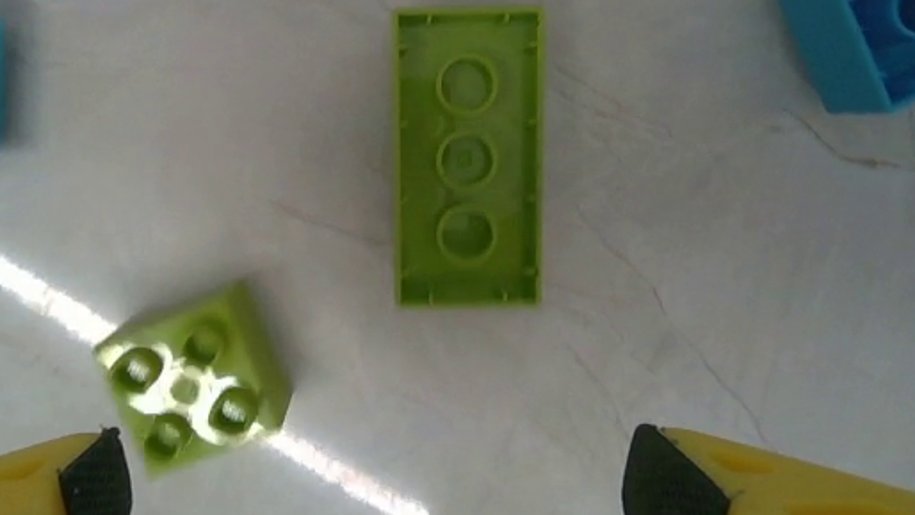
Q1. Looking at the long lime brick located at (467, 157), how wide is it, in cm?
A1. approx. 3.0 centimeters

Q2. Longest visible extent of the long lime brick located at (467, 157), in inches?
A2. approx. 2.5 inches

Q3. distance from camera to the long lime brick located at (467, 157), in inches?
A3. approx. 5.9 inches

